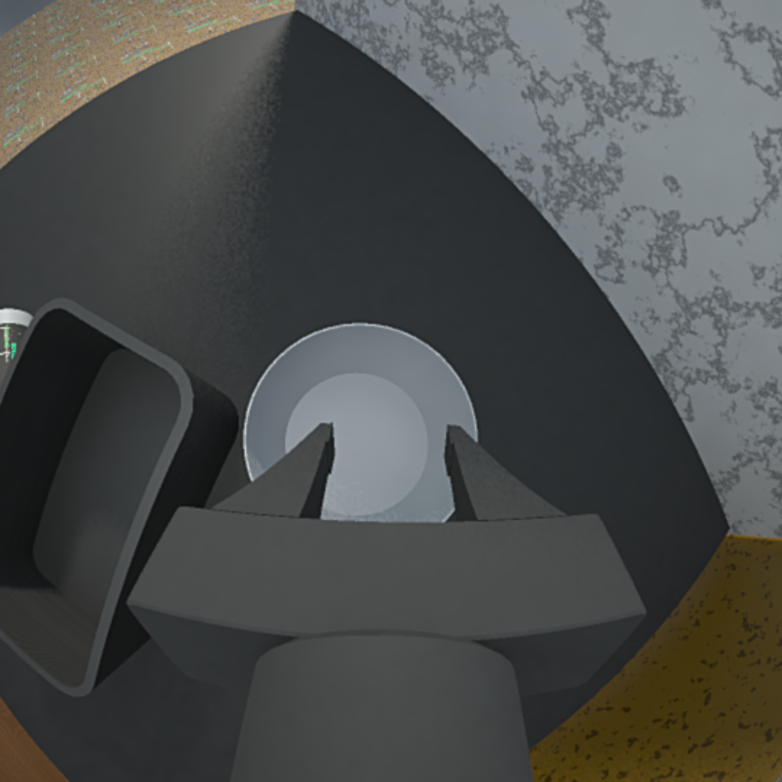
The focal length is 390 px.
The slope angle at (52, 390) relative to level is 90°.
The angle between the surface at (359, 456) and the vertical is 90°.
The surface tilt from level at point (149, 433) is 0°.
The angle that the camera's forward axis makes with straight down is 13°.
